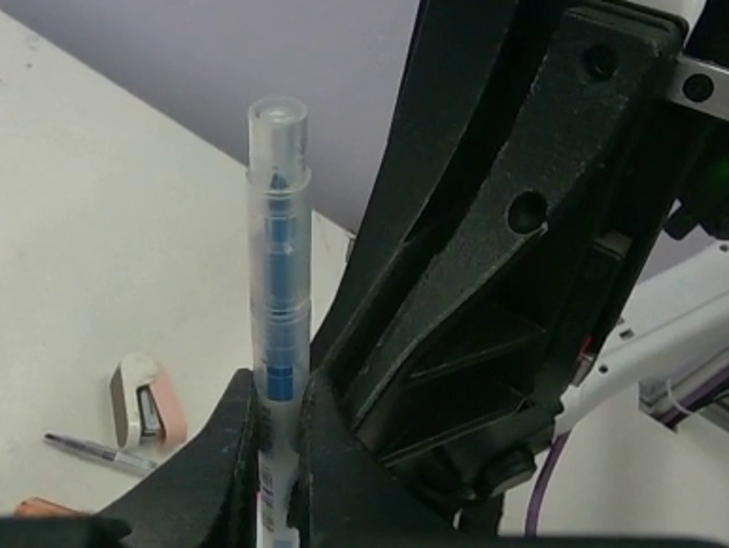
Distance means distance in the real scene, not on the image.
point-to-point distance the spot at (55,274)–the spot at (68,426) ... 128 mm
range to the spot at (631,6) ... 149 mm
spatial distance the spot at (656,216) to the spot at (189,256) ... 493 mm
